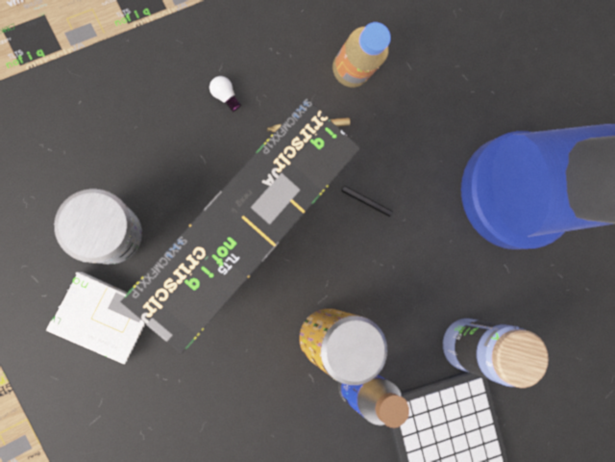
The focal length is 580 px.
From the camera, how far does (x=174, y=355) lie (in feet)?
2.116

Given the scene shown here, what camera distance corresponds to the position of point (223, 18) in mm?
681

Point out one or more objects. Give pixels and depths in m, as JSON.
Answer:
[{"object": "box", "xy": [240, 226], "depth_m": 0.418}, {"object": "can", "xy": [344, 346], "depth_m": 0.558}]

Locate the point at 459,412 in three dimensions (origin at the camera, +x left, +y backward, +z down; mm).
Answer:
(-180, -691, 215)

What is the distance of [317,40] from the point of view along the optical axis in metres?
0.702

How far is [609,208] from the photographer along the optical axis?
0.524 metres

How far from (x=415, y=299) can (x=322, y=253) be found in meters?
0.128

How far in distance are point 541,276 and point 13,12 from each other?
138.2cm

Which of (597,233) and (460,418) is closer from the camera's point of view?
(460,418)

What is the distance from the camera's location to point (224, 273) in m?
0.414

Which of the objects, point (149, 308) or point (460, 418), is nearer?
point (149, 308)

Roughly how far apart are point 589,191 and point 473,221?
187 millimetres

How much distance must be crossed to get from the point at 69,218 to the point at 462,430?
495 mm

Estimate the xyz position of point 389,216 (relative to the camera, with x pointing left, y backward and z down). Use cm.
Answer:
(-9.9, -69.9, -1.8)

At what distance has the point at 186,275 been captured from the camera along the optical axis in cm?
40.9

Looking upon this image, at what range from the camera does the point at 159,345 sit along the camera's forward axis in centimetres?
64.2

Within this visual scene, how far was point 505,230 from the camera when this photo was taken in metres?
0.695
